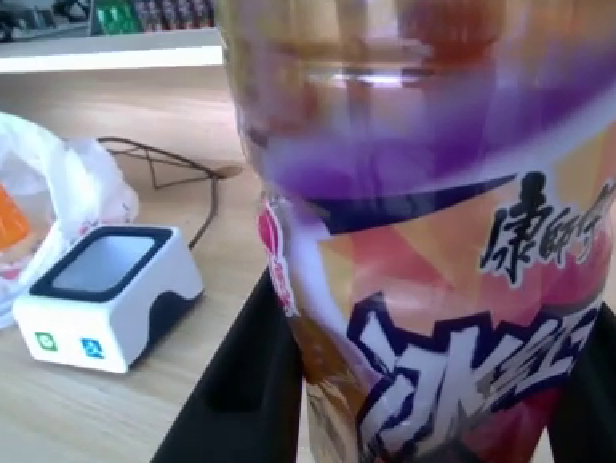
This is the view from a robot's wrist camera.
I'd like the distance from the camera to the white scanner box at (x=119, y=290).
0.377 m
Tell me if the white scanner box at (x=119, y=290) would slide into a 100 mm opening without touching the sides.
no
